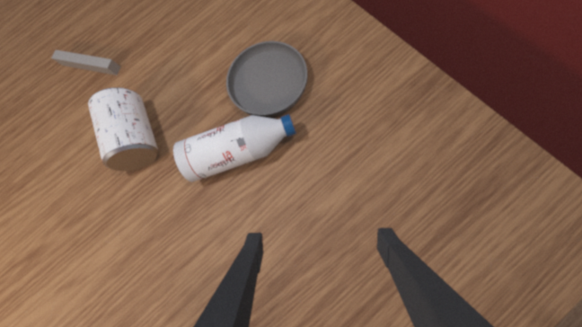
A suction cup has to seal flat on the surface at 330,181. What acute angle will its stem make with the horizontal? Around 90°.
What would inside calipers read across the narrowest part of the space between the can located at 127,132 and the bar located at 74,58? Around 8.5 centimeters.
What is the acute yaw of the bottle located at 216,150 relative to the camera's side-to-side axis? Around 17°.
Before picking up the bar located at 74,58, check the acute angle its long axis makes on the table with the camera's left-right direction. Around 16°.
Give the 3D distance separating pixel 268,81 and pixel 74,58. Around 36.1 centimeters.
